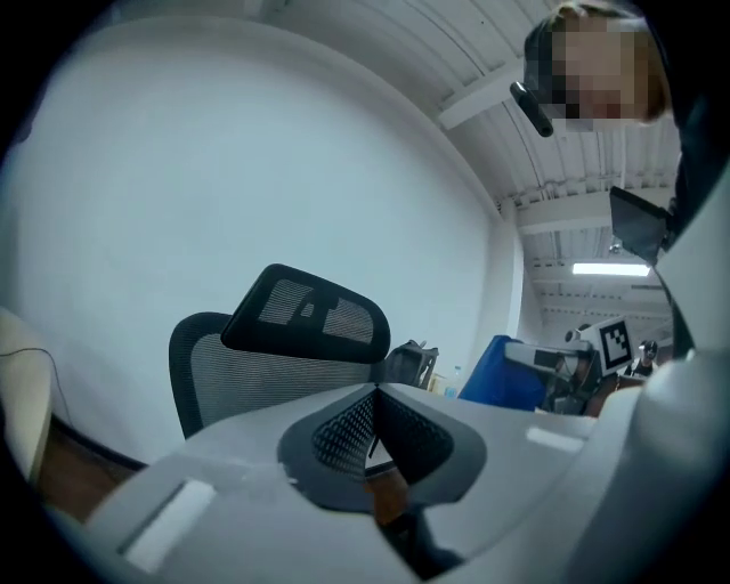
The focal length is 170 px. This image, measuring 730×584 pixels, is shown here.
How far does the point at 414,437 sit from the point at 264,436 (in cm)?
6.7

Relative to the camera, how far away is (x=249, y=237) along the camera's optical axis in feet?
1.714

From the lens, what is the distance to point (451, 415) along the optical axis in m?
0.062

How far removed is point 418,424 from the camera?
67 mm

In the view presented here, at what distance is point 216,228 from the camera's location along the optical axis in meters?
0.458

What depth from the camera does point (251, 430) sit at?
0.159 ft

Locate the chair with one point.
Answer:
(275, 359)

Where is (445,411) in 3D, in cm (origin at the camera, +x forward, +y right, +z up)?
(6.7, 3.6, -5.5)

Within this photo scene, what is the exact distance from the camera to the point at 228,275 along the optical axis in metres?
0.488

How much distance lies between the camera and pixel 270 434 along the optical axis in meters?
0.049

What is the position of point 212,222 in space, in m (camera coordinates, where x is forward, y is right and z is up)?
(0.451, -0.531, 0.244)

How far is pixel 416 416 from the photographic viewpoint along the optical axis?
6.8cm
